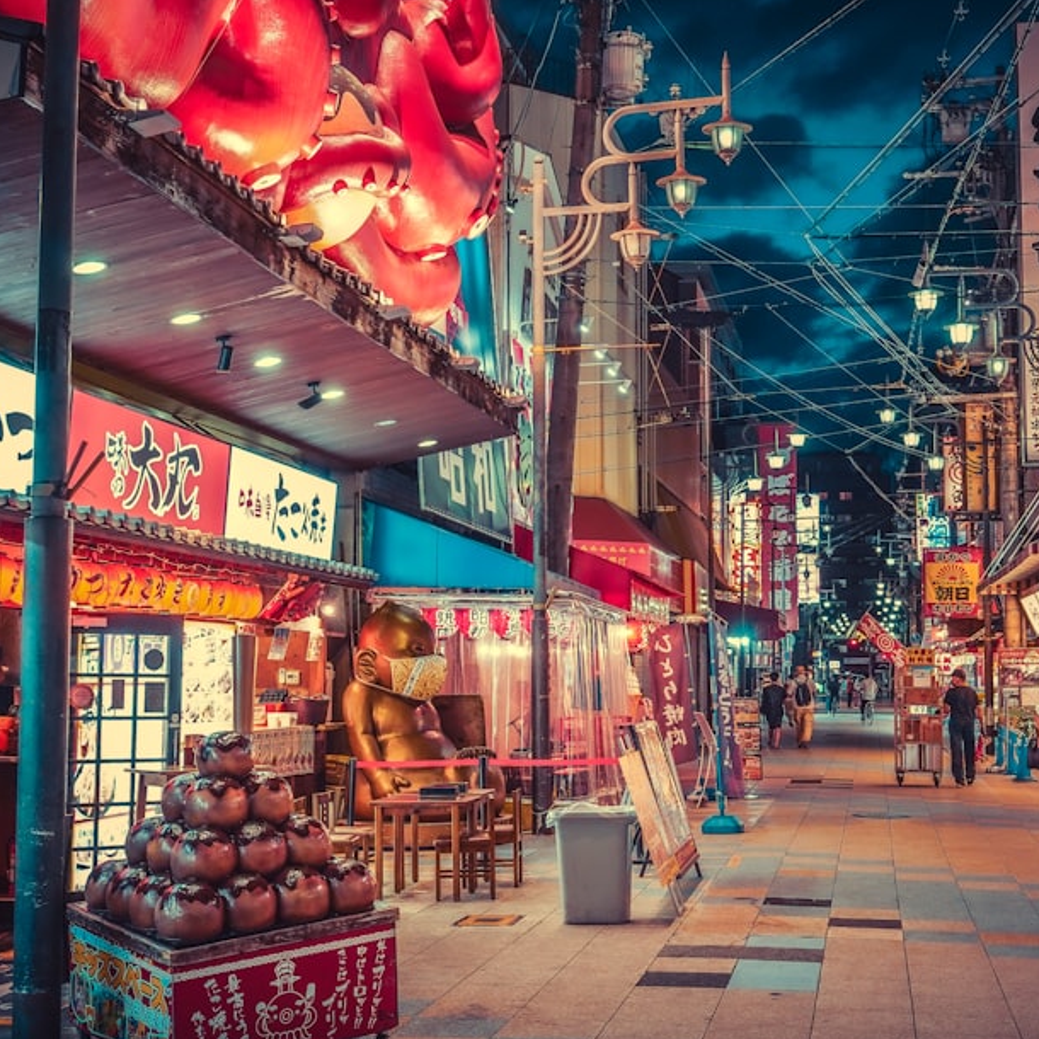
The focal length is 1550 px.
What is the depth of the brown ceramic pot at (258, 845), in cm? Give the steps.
Endpoints: (261, 821), (261, 875)
True size ≈ 29.7 cm
Size in the image = 875 - 821 = 54 px
Distance = focal length * true size / size in the image = 1550 * 29.7 / 54 = 852.5 cm
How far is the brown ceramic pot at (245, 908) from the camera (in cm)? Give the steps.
Endpoints: (245, 873), (245, 935)
True size ≈ 32.2 cm
Size in the image = 935 - 873 = 62 px
Distance = focal length * true size / size in the image = 1550 * 32.2 / 62 = 805.0 cm
